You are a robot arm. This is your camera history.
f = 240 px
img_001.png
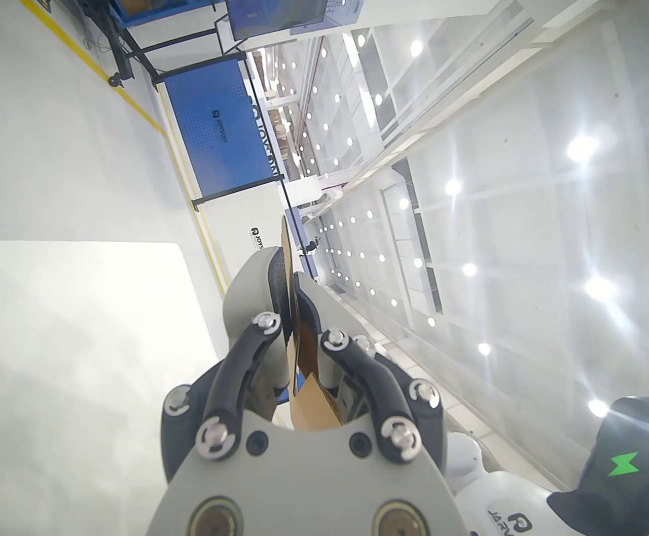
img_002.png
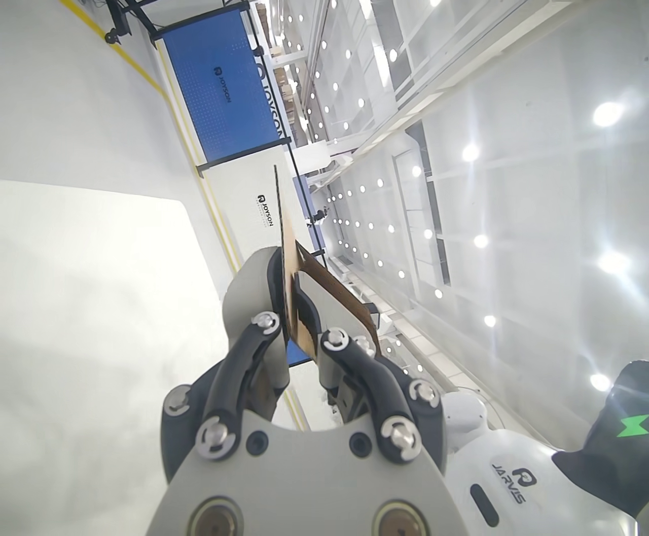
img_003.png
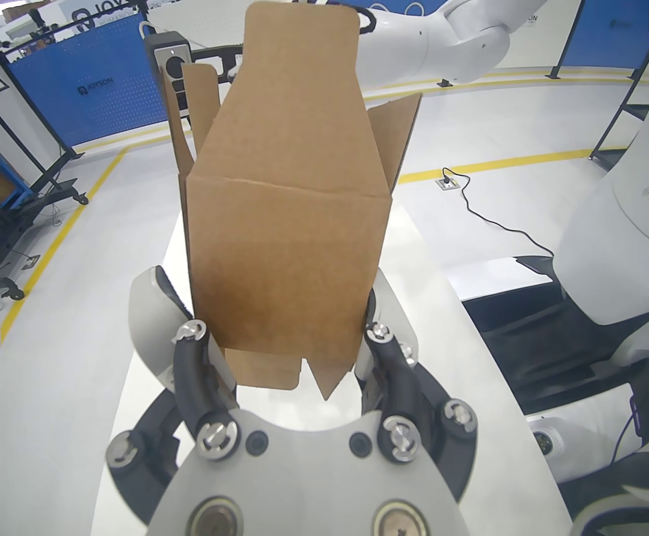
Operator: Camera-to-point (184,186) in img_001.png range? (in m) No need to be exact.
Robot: 2.9
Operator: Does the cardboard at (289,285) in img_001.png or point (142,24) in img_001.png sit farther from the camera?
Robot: point (142,24) in img_001.png
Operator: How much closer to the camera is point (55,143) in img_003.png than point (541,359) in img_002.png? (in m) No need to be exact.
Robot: 1.3
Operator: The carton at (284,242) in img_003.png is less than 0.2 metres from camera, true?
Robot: yes
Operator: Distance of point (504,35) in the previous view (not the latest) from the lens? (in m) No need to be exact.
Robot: 2.7
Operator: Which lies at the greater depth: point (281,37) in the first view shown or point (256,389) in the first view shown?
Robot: point (281,37) in the first view shown
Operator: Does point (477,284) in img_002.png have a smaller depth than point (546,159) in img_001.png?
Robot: no
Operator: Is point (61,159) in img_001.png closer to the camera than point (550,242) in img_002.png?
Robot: yes
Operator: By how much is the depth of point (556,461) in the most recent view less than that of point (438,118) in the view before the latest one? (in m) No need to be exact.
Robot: 3.9
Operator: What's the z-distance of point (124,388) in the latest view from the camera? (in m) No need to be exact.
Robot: 0.4
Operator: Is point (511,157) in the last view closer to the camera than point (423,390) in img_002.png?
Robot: no
